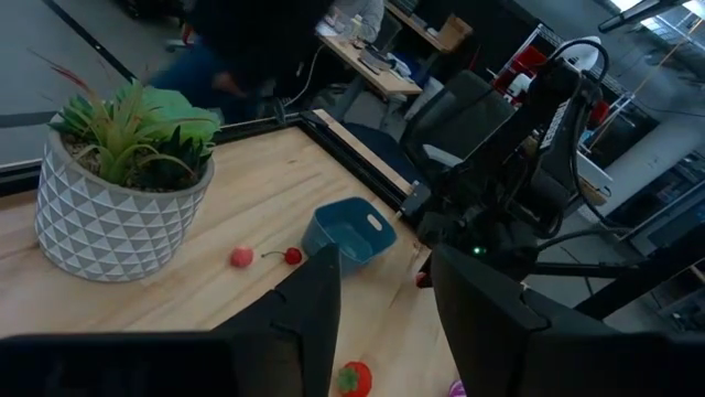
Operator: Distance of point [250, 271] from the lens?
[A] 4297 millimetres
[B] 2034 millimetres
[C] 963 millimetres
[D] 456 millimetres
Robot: [D] 456 millimetres
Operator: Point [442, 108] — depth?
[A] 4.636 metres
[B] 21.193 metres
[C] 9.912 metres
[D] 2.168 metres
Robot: [D] 2.168 metres
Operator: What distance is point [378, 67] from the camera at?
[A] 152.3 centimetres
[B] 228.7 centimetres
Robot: [B] 228.7 centimetres
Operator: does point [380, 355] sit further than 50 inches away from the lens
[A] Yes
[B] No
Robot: [B] No
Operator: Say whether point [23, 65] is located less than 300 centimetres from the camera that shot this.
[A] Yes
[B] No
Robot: [A] Yes
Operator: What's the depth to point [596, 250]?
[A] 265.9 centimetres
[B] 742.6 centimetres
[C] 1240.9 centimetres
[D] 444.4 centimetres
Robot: [D] 444.4 centimetres
